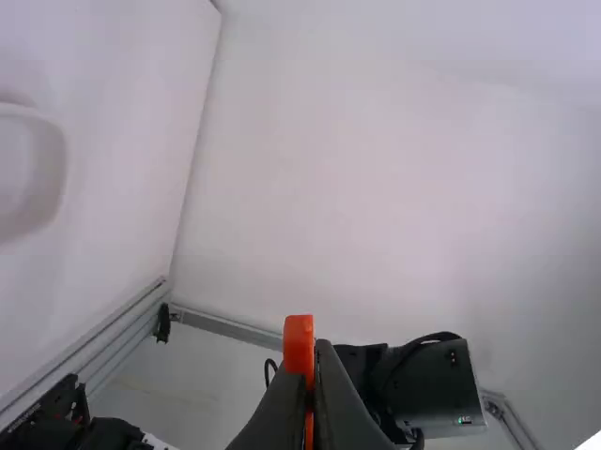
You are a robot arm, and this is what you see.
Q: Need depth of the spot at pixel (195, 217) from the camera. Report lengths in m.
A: 0.987 meters
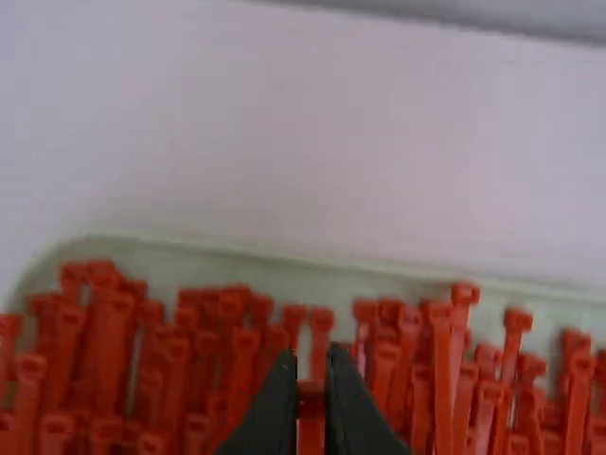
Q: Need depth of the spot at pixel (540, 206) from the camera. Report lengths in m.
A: 0.167 meters
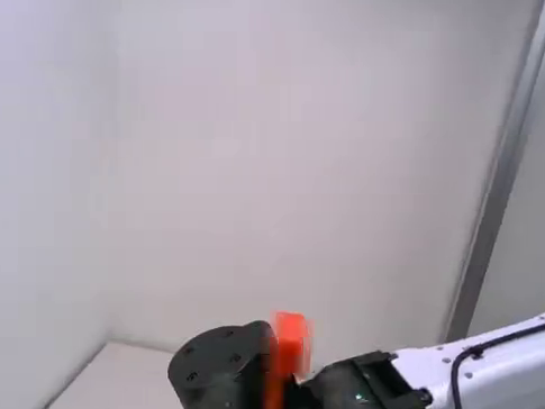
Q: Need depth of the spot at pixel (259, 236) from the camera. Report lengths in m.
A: 0.958 meters
